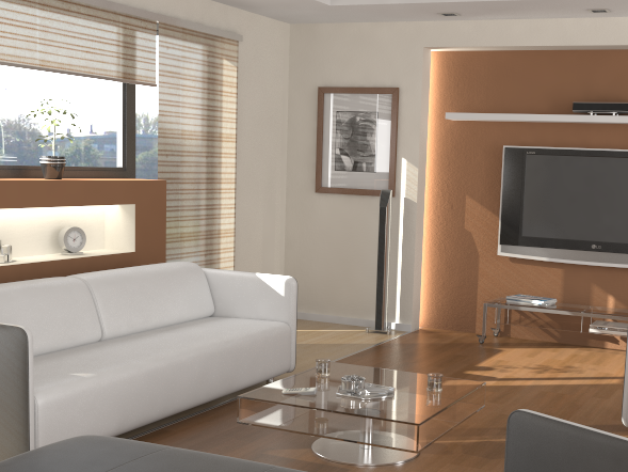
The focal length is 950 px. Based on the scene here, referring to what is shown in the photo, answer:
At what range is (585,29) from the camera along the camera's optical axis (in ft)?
22.9

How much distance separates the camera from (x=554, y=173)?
731 centimetres

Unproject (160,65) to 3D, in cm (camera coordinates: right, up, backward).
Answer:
(-104, 115, -667)

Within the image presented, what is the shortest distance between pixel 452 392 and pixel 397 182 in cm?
352

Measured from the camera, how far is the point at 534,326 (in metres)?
7.14

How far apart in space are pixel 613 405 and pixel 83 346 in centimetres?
304

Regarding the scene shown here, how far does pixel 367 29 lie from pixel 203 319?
3.10 metres

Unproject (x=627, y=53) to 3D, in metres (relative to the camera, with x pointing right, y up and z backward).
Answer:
(2.38, 1.39, -7.09)

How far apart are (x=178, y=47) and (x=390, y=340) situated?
2.69 metres

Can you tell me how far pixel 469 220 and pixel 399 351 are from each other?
1444 millimetres

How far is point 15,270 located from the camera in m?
5.51

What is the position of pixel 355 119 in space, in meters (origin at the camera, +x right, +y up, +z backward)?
(0.35, 0.97, -7.93)

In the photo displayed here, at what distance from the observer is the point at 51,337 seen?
4.88m

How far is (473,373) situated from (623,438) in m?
3.80

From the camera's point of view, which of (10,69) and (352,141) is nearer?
(10,69)

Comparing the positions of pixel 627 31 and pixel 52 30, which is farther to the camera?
pixel 627 31

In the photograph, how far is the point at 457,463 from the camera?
433 cm

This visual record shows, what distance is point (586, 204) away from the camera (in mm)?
7204

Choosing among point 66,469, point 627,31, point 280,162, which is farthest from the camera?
point 280,162

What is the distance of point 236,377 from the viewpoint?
534 centimetres

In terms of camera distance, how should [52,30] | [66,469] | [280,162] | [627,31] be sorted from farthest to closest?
[280,162], [627,31], [52,30], [66,469]

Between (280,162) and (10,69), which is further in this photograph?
(280,162)

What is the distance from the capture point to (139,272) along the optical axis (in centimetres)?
564
